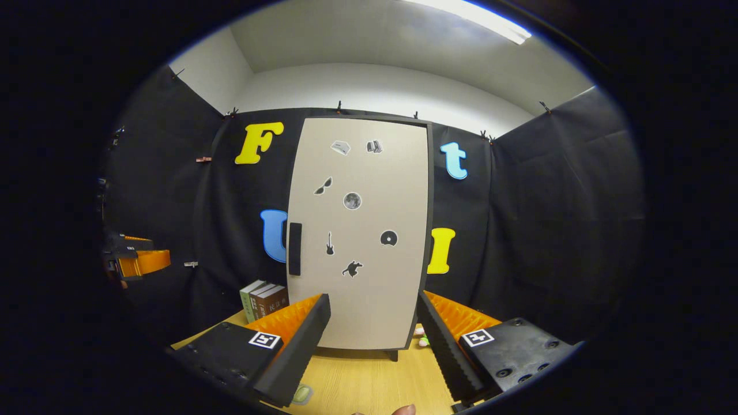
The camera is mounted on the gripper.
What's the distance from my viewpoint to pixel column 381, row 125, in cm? Estimated at 50.5 cm.
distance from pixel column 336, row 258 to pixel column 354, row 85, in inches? Somewhere around 57.3 in.
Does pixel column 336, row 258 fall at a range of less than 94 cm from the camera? Yes
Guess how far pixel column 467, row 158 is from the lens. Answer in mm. Pixel column 467, row 158 sits about 1174 mm away.
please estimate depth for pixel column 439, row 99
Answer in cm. Looks like 136.1 cm.
